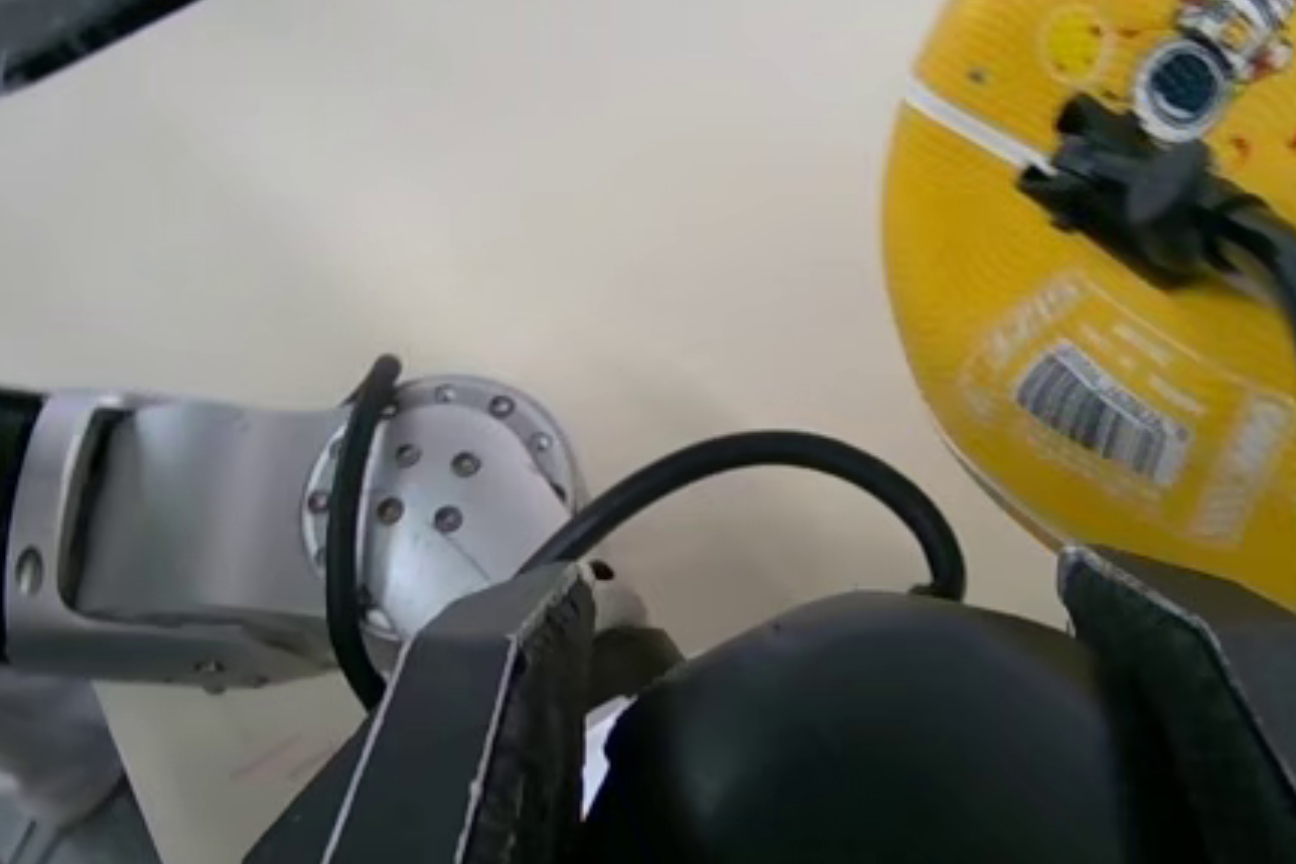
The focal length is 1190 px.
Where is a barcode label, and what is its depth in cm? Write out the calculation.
Pixel: (1064, 388)
Endpoints: (1034, 368), (1178, 474)
Span in pixels = √((1178 - 1034)² + (474 - 368)²) = 179 px
Physical span ≈ 3.2 cm
Depth = focal length · physical span / span in pixels = 1190 · 3.2 / 179 = 21.3 cm
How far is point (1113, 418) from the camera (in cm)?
20.4
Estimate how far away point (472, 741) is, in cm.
6.8
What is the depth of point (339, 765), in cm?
6.8
